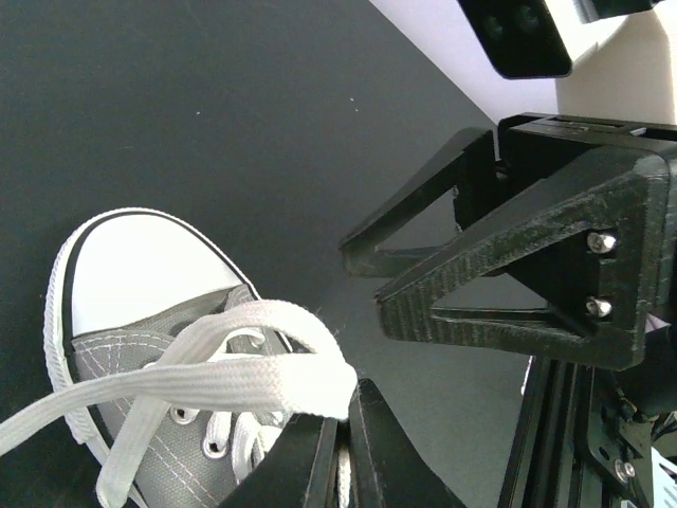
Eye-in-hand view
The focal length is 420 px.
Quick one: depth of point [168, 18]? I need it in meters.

0.319m.

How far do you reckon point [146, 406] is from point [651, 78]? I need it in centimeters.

18.3cm.

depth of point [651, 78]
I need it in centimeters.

12.5cm.

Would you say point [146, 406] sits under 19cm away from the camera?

Yes.

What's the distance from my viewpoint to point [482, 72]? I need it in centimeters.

57.2cm.

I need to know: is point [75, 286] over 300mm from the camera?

No.

